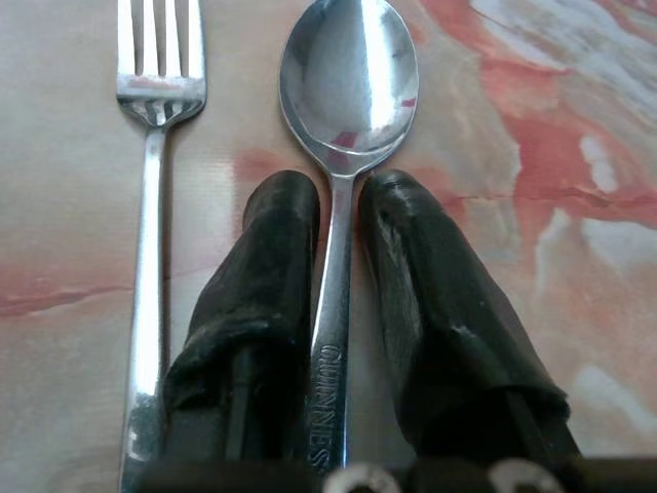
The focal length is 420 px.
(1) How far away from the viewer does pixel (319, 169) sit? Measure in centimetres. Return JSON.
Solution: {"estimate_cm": 11.6}
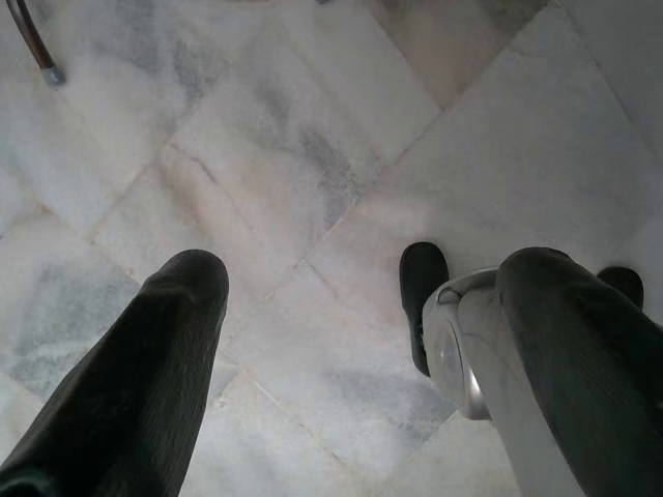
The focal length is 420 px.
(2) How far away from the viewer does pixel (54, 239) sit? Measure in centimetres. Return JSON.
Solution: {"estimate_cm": 64.1}
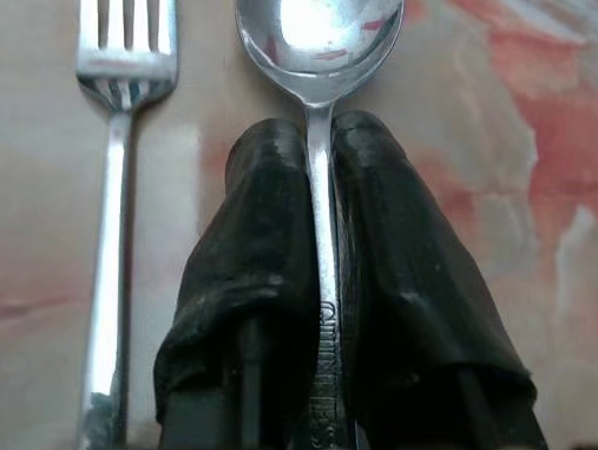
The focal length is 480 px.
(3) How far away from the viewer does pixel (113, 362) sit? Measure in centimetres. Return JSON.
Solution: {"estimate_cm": 8.3}
